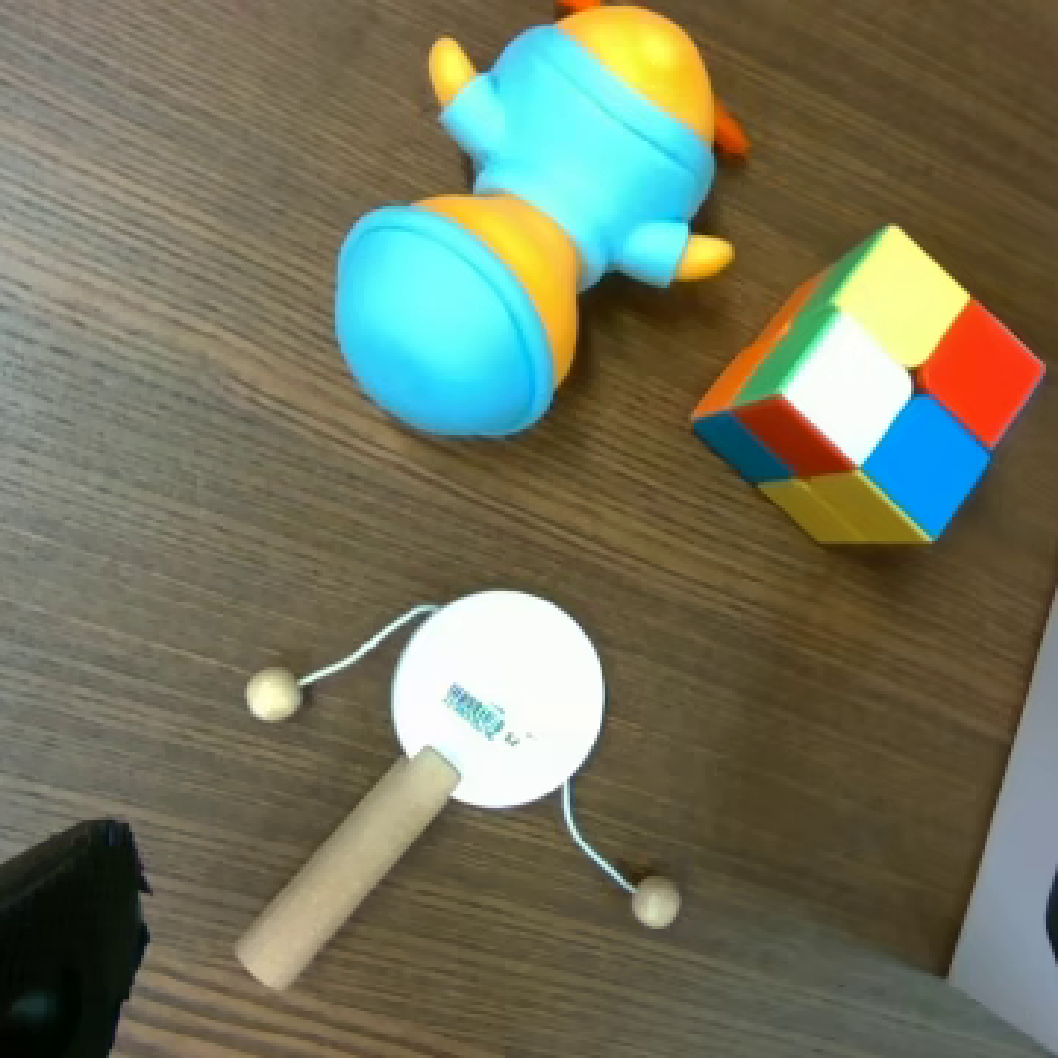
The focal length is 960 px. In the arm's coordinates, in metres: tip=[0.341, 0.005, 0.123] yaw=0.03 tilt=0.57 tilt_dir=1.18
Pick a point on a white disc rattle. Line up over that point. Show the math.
White disc rattle: pixel (498, 686)
Spot straight below the gripper: (454, 711)
Error right in the picture ≈ 0.010 m
Error up in the picture ≈ 0.006 m
Picture right, in the arm's axes = (cos(yaw), sin(yaw)) = (cos(0.03), sin(0.03)) = (1.000, 0.030)
Picture up, in the arm's axes = (-sin(yaw), cos(yaw)) = (-0.030, 1.000)
Move = error right * picture right + error up * picture up = 0.010 * (1.000, 0.030) + 0.006 * (-0.030, 1.000) = (0.010, 0.006) m
Target = tip + move = (0.341, 0.005) + (0.010, 0.006) = (0.351, 0.011) m
Length of the move = sqrt(0.010^2 + 0.006^2) = 0.012 m
Already lined up (within 0.02 m)? 0.012 < 0.02, so yes
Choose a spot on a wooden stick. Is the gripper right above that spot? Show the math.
Wooden stick: pixel (407, 797)
Spot straight below the gripper: (454, 711)
Error right in the picture ≈ -0.011 m
Error up in the picture ≈ -0.019 m
Picture right, in the arm's axes = (cos(yaw), sin(yaw)) = (cos(0.03), sin(0.03)) = (1.000, 0.030)
Picture up, in the arm's axes = (-sin(yaw), cos(yaw)) = (-0.030, 1.000)
Move = error right * picture right + error up * picture up = -0.011 * (1.000, 0.030) + (-0.019) * (-0.030, 1.000) = (-0.010, -0.019) m
Target = tip + move = (0.341, 0.005) + (-0.010, -0.019) = (0.331, -0.014) m
Length of the move = sqrt((-0.010)^2 + (-0.019)^2) = 0.021 m
Lined up (within 0.02 m)? 0.021 >= 0.02, so no
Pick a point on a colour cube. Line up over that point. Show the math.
Colour cube: pixel (856, 412)
Spot straight below the gripper: (454, 711)
Error right in the picture ≈ 0.080 m
Error up in the picture ≈ 0.066 m
Picture right, in the arm's axes = (cos(yaw), sin(yaw)) = (cos(0.03), sin(0.03)) = (1.000, 0.030)
Picture up, in the arm's axes = (-sin(yaw), cos(yaw)) = (-0.030, 1.000)
Move = error right * picture right + error up * picture up = 0.080 * (1.000, 0.030) + 0.066 * (-0.030, 1.000) = (0.078, 0.068) m
Target = tip + move = (0.341, 0.005) + (0.078, 0.068) = (0.419, 0.073) m
Length of the move = sqrt(0.078^2 + 0.068^2) = 0.103 m
Already lined up (within 0.02 m)? 0.103 >= 0.02, so no
